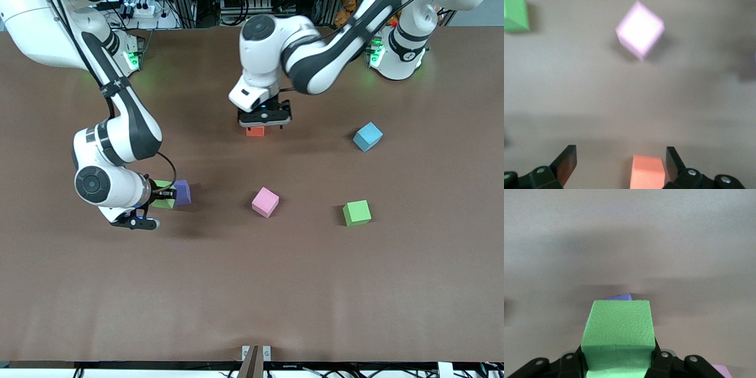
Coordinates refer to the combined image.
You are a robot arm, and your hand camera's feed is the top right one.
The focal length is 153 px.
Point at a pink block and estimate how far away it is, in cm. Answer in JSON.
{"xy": [640, 29], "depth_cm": 26.0}
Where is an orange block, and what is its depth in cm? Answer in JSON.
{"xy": [647, 171], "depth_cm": 26.8}
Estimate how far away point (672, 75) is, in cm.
32.0
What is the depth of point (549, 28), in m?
0.327
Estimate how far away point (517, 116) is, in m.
0.337
